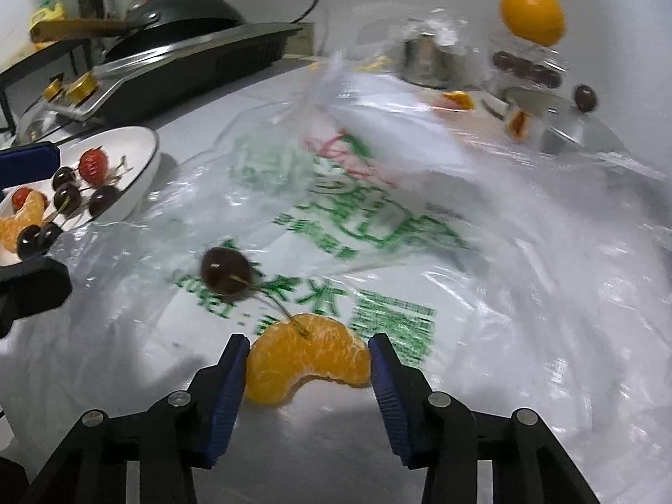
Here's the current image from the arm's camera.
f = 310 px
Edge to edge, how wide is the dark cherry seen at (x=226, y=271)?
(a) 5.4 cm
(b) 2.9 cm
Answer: (b)
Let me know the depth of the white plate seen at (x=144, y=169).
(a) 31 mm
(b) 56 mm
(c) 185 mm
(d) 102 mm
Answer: (c)
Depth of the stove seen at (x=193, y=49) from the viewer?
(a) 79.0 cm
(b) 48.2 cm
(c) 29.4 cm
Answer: (c)
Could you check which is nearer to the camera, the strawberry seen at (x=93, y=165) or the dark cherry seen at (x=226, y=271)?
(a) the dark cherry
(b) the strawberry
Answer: (a)
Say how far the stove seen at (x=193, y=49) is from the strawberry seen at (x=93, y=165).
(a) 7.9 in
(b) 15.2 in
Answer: (a)
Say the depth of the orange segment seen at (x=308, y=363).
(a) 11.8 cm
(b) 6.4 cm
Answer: (a)
